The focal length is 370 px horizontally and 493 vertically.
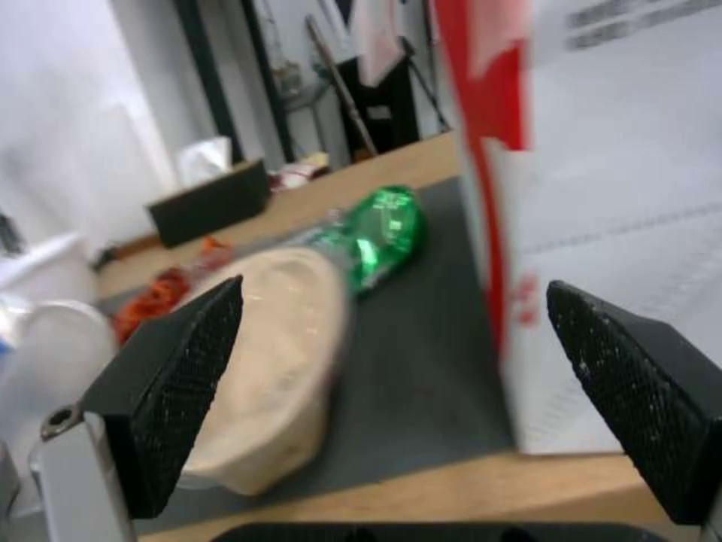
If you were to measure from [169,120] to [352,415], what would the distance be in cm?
79.7

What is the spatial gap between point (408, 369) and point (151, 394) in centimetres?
24.2

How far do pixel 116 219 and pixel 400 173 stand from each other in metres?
0.66

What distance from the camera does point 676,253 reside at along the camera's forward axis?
0.495 feet

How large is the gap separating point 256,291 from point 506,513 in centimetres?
24.3

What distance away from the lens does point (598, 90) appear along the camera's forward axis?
0.432 ft

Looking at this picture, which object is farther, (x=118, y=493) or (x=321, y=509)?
(x=321, y=509)

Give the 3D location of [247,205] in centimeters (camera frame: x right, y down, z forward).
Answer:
(-22.9, -9.7, 72.7)

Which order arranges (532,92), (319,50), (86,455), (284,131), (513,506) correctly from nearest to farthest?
(86,455), (532,92), (513,506), (284,131), (319,50)

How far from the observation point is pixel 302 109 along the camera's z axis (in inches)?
71.60

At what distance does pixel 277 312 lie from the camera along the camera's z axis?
0.32 m

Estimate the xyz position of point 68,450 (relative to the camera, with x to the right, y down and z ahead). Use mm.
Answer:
(-52, 24, 64)

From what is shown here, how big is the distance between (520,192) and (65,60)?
95.3cm

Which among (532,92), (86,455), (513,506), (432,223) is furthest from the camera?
(432,223)

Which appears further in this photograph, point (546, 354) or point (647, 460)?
point (546, 354)

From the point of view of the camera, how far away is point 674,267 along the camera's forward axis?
15.3 centimetres

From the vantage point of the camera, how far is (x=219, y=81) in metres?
0.91

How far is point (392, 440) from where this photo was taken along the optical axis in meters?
0.25

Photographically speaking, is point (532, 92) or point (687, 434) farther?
point (532, 92)

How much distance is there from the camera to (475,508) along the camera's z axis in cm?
19.6

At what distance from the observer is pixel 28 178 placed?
831mm

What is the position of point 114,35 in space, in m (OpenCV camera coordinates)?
(-0.503, -0.357, 0.732)

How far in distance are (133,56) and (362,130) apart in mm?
1994
